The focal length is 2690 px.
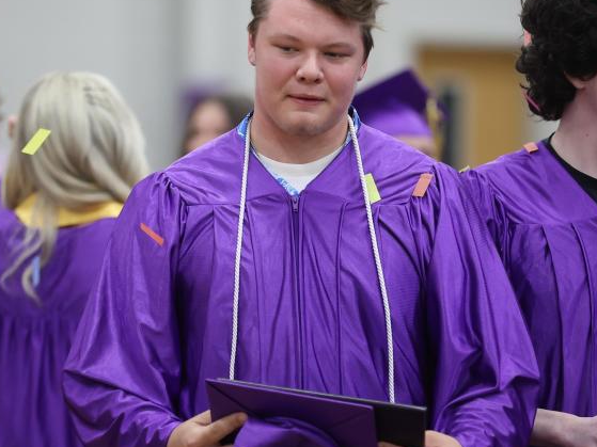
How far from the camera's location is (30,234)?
24.8ft

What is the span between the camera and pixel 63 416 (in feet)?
25.1

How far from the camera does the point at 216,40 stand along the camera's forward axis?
67.6 feet

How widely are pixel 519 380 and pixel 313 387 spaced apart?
0.41 m

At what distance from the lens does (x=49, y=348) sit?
301 inches

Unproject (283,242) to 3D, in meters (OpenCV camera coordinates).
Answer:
(-0.03, 0.04, 5.53)

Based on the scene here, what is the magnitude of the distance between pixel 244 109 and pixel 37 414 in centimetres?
356

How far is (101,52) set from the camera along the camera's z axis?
21.0m

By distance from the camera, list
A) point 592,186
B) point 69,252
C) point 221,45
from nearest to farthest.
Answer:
point 592,186, point 69,252, point 221,45

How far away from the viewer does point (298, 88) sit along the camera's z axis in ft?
18.2

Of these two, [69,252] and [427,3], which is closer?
[69,252]

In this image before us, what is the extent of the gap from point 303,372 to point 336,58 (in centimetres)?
69

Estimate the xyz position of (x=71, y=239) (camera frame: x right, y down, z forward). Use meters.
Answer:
(-0.64, 0.05, 7.57)

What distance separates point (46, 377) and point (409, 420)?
2957mm

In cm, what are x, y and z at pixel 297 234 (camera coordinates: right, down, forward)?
(0, 2, 555)

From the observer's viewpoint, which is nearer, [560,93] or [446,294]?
[446,294]

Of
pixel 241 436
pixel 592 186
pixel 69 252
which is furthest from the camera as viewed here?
pixel 69 252

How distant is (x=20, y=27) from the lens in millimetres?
20829

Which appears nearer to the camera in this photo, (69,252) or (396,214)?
(396,214)

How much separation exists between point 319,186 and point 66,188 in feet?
6.98

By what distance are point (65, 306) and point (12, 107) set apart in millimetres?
13461

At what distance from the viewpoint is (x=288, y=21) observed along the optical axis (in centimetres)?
556

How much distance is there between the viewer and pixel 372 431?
15.9 ft
